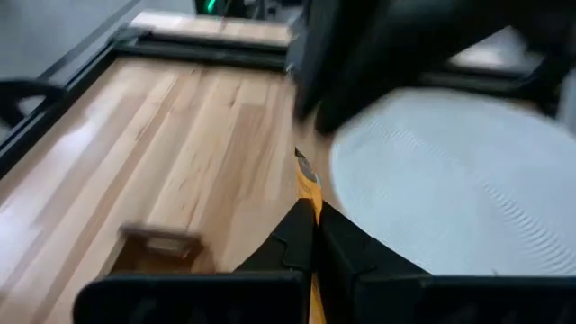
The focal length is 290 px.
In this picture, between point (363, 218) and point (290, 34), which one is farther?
point (290, 34)

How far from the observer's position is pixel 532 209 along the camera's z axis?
1.123ft

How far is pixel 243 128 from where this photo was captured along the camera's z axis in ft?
1.362

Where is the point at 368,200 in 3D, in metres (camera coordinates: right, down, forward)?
(0.092, 0.042, 0.344)

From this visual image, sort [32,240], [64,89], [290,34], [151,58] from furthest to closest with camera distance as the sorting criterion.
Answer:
1. [290,34]
2. [151,58]
3. [64,89]
4. [32,240]

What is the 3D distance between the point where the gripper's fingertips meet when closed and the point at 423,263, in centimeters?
23.9

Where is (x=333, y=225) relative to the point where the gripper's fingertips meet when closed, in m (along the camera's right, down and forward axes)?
(0.002, -0.002, -0.028)

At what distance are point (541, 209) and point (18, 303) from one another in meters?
0.549

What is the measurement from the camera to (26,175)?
0.341 metres

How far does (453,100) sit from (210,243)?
0.438 m

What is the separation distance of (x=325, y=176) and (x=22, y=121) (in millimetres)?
397

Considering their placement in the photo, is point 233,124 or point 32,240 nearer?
point 32,240

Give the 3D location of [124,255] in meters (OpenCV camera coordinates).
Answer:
(-0.139, 0.076, 0.243)

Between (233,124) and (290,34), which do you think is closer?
(233,124)

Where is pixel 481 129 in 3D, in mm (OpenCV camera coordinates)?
(288, -53, 434)

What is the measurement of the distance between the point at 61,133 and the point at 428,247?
1.577ft

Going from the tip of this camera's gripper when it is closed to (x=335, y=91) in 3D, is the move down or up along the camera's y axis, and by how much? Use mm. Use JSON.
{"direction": "up", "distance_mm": 42}

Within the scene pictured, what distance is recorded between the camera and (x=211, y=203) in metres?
0.331

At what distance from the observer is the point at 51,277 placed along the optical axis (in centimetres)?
26.9

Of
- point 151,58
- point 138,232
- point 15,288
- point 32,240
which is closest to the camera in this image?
point 138,232

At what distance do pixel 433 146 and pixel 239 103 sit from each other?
29.1 cm

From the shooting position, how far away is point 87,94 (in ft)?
1.467

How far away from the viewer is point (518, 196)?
1.162ft

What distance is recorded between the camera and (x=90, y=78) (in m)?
0.458

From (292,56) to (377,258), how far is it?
1.583 ft

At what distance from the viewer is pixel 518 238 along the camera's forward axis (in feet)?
1.041

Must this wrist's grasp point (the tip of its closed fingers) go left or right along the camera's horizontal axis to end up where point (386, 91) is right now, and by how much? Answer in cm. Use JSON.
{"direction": "right", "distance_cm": 2.0}
